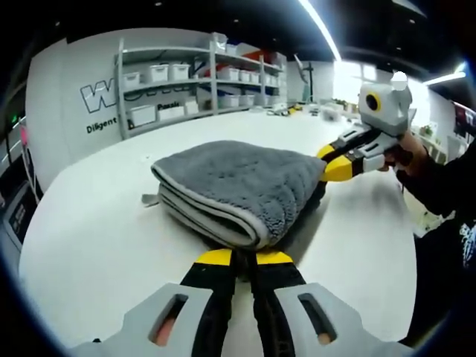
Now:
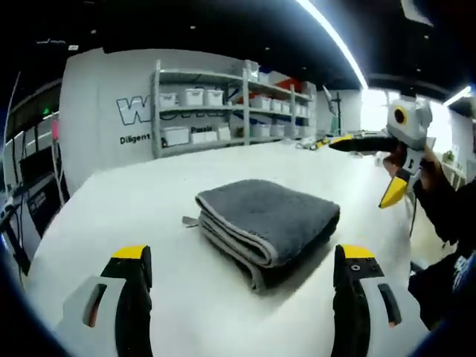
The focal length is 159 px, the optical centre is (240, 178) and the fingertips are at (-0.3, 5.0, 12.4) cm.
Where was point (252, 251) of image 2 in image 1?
[226, 226]
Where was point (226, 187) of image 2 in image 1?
[187, 152]
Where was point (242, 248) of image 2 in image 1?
[213, 224]
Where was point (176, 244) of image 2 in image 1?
[136, 229]
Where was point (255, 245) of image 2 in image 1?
[230, 218]
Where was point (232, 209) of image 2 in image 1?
[194, 175]
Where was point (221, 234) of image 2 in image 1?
[183, 208]
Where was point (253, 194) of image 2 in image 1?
[220, 156]
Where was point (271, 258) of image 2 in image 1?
[258, 235]
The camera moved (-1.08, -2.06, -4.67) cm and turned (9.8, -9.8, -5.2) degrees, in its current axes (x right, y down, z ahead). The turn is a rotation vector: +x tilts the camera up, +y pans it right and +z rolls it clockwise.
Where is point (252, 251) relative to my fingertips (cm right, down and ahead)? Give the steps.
Match in image 1: (226, 226)
Lens distortion: small
Corrected for the turn = (226, 226) rotated by (-9.8, 9.8, 5.2) degrees = (247, 257)
Disparity in y = 257 - 251 = 6 px, too small to triangulate
Depth ≈ 15.8 cm
Right of the camera ≈ 1.3 cm
Down from the camera ≈ 7.8 cm
Offset = (right, down, depth) - fingertips = (1.3, 7.8, 15.8) - (-0.3, 5.0, 12.4) = (1.6, 2.8, 3.4) cm
Is that point where the fingertips would close? no
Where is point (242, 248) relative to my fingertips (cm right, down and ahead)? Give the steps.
Match in image 1: (213, 224)
Lens distortion: too large to triangulate
Depth ≈ 16.5 cm
Right of the camera ≈ 0.2 cm
Down from the camera ≈ 7.8 cm
Offset = (right, down, depth) - fingertips = (0.2, 7.8, 16.5) - (-0.3, 5.0, 12.4) = (0.5, 2.8, 4.1) cm
Is that point where the fingertips would close? no
